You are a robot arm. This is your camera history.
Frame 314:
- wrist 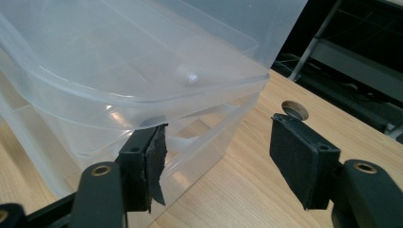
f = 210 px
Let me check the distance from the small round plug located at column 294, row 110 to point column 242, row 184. 197 mm.
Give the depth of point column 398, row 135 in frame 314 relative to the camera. 1328 mm.
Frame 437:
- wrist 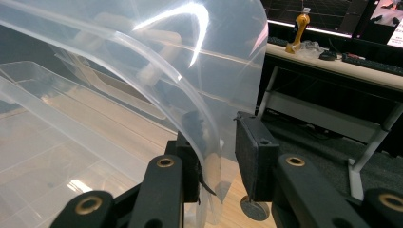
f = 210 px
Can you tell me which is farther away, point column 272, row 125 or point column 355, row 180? Point column 272, row 125.
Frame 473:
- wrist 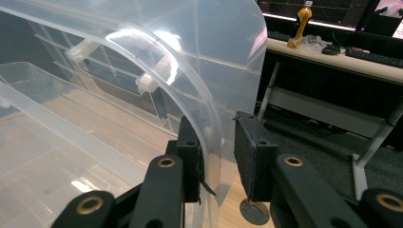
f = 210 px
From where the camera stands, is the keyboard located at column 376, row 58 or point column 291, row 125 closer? The keyboard located at column 376, row 58.
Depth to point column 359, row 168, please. 1396 mm.
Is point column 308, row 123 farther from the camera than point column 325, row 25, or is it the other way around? Point column 308, row 123.
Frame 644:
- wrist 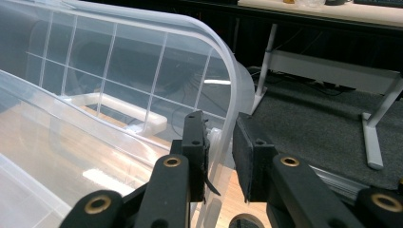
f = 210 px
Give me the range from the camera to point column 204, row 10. 899 mm.
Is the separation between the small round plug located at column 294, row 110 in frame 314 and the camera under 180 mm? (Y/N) N.
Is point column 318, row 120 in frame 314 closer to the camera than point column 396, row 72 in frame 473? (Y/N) Y.
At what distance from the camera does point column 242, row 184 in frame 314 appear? 243 mm.
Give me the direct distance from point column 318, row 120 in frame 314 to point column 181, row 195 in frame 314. 271 mm.
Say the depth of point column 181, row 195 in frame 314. 221 mm.
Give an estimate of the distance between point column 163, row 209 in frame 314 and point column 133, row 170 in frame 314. 155 mm.
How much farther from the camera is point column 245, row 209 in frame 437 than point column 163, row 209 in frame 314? 141 mm.
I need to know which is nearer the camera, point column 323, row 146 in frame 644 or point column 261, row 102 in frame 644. Point column 323, row 146 in frame 644.
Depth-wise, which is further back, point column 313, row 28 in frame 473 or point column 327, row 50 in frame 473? Point column 313, row 28 in frame 473.
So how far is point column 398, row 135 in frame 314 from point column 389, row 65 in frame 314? 494 mm.
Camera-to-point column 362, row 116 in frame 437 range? 1585 mm.
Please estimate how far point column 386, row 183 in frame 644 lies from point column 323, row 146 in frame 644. 322 mm.
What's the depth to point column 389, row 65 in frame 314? 1447 mm.
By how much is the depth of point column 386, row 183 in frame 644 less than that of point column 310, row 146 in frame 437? 593 mm.
